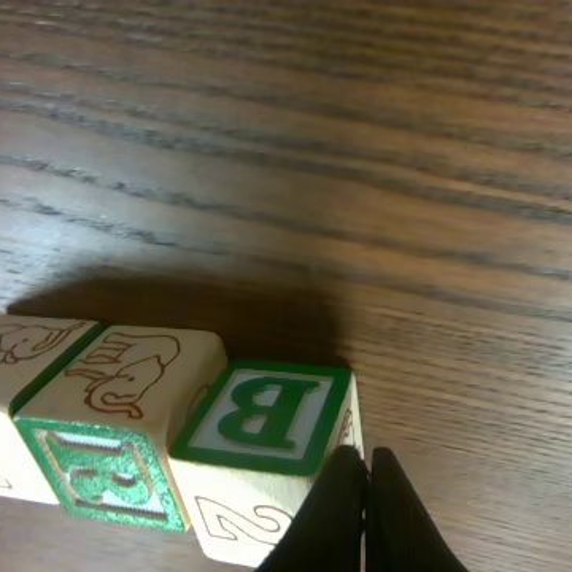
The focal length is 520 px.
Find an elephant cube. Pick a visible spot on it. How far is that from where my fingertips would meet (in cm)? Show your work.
Where the fingertips would meet: at (359, 473), depth: about 9.5 cm
Elephant cube: at (99, 423), depth: about 9.3 cm
Forward = object depth - fingertip depth = 9.3 - 9.5 = -0.2 cm
Right of the fingertips: about -4.7 cm
Down from the fingertips: about -0.9 cm
Distance = sqrt(forward^2 + right^2 + down^2) = sqrt((-0.2)^2 + (-4.7)^2 + (-0.9)^2) = 4.8 cm
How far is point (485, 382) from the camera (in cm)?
10.7
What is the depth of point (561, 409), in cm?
10.5
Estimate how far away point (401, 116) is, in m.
0.084
